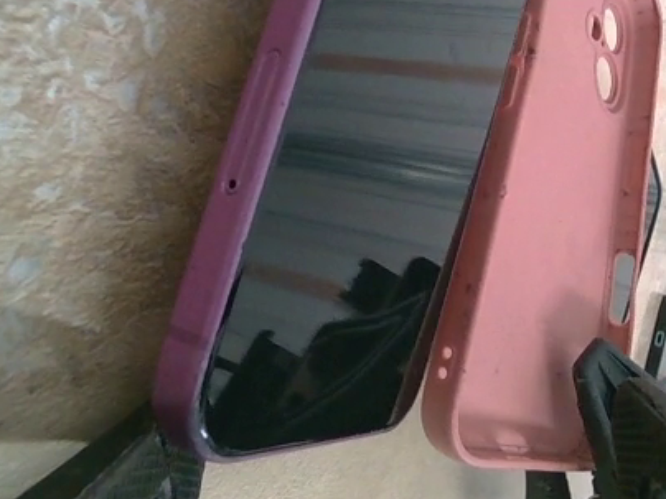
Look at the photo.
| distance camera to point x=432, y=264 | 125 millimetres. |
| distance camera to point x=234, y=315 | 85 millimetres. |
| distance camera to point x=403, y=247 | 115 millimetres. |
| distance camera to point x=259, y=216 | 86 millimetres. |
| distance camera to point x=131, y=295 | 89 millimetres. |
| distance camera to point x=623, y=139 | 197 millimetres. |
